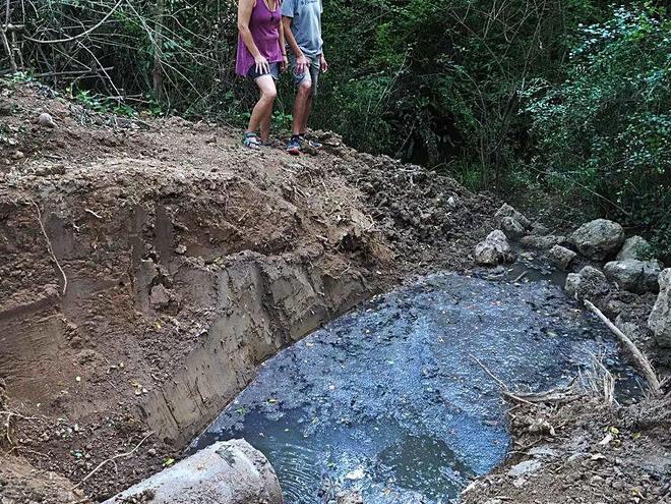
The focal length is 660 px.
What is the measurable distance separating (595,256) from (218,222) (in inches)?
137

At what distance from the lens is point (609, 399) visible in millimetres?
3697

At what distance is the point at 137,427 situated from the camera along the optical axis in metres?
3.70

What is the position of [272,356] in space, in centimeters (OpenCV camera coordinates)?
(-45, 76, 476)

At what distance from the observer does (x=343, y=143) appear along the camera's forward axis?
7.42 metres

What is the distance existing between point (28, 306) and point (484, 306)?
3.36 m

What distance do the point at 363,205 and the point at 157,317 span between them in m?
2.52

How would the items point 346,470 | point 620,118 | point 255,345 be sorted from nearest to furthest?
point 346,470 → point 255,345 → point 620,118

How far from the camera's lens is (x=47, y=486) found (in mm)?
2814

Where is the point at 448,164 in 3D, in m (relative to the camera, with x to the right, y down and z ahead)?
(1.44, -1.11, 8.41)

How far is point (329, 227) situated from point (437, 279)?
3.53 ft

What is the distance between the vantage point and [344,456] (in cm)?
377

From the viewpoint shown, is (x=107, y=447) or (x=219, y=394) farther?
(x=219, y=394)

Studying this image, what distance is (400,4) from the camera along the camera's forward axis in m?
8.32

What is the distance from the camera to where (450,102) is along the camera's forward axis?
8.01 m

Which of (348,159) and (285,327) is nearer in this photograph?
(285,327)

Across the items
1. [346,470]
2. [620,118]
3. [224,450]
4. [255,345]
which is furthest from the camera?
[620,118]

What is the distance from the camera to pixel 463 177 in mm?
7943

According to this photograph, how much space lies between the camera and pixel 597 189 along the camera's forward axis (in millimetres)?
6290

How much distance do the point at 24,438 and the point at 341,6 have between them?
21.2 feet

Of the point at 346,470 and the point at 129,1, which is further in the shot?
the point at 129,1

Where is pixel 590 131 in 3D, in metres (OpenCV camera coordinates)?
(2.28, -1.07, 5.97)

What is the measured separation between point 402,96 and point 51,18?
4.14m
